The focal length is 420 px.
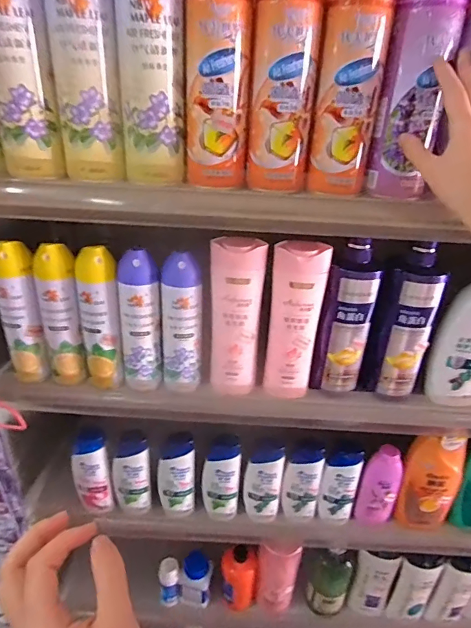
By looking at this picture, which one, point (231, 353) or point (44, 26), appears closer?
point (44, 26)

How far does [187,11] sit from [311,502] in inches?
27.55

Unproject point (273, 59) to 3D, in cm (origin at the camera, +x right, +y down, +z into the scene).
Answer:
(3.6, -24.3, 40.2)

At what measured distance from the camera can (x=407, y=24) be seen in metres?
0.39

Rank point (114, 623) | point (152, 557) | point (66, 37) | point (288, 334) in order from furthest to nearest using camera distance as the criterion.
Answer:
point (152, 557)
point (288, 334)
point (66, 37)
point (114, 623)

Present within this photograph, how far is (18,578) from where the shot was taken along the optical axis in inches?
10.18

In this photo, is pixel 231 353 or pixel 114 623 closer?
pixel 114 623

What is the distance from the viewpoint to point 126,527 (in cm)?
74.2

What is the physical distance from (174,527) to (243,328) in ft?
1.40

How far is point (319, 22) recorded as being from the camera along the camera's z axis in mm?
393

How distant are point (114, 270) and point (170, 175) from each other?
146 mm

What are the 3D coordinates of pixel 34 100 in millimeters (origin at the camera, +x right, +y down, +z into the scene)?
(-200, -213, 418)

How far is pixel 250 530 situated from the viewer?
756 mm

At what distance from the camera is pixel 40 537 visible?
274 millimetres

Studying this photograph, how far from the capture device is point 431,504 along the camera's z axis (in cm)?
68.2

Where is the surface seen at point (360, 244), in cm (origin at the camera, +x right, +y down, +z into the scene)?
(15.3, -8.5, 51.4)

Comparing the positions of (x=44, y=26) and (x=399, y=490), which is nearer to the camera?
(x=44, y=26)

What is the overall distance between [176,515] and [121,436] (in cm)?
18.2

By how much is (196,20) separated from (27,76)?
0.17m

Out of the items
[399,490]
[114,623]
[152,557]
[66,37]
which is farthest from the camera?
[152,557]

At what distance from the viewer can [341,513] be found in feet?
2.34

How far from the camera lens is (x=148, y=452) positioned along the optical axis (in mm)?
671

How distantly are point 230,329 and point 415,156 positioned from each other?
0.918 ft
